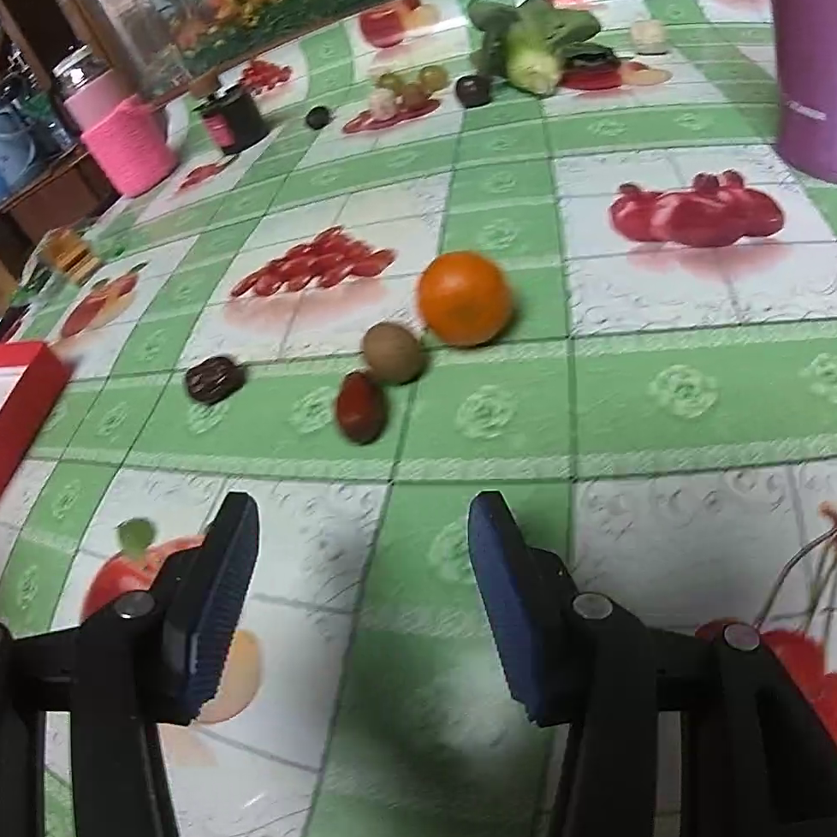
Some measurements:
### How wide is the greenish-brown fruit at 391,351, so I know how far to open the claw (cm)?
That'd be about 2.5 cm.

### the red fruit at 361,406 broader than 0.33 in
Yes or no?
yes

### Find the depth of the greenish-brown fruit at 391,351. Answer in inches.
Around 7.4 in.

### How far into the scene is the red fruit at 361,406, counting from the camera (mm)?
I'd say 180 mm.

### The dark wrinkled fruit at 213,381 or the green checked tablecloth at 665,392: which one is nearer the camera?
The green checked tablecloth, by the look of it.

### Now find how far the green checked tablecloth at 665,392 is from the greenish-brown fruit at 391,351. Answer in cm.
Estimated: 9.6 cm.

